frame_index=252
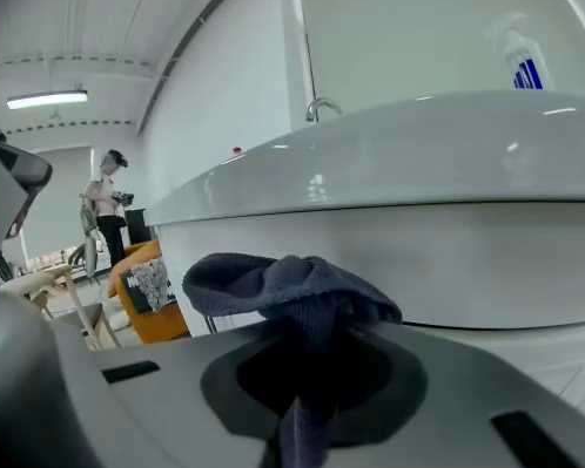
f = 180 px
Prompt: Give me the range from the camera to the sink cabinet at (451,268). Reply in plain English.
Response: Depth: 3.4 inches.

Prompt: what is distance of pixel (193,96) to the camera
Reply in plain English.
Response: The depth is 45.0 inches.

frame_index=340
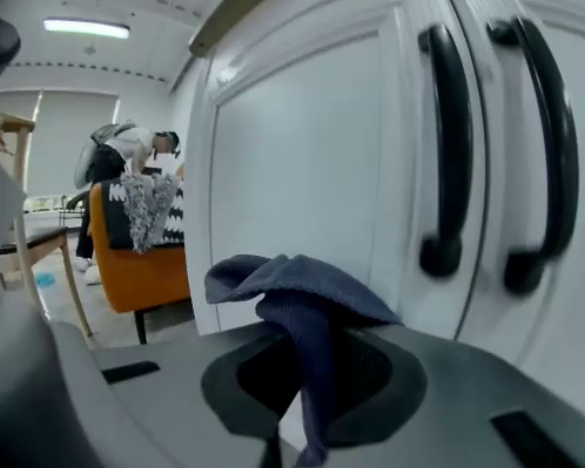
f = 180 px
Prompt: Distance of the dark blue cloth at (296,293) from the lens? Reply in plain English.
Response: Maybe 3.7 inches.

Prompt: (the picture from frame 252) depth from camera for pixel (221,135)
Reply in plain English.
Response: It's roughly 38.2 inches from the lens.

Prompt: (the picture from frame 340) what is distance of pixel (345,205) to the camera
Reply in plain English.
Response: 3.8 inches, roughly.

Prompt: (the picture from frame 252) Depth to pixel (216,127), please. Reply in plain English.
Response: Roughly 38.9 inches.

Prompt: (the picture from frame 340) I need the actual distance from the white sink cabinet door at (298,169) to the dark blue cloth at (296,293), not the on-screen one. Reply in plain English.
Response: Just about 3.0 inches.

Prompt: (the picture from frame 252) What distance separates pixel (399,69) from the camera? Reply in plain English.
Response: 18.0 inches or so.

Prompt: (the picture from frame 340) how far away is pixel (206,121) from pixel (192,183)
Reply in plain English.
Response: It comes to 3.3 inches.

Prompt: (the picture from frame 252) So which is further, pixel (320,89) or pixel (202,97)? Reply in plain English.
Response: I'd go with pixel (202,97).

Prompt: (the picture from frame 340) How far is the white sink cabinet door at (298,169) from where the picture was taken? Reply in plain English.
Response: The white sink cabinet door at (298,169) sits about 4.4 inches away.

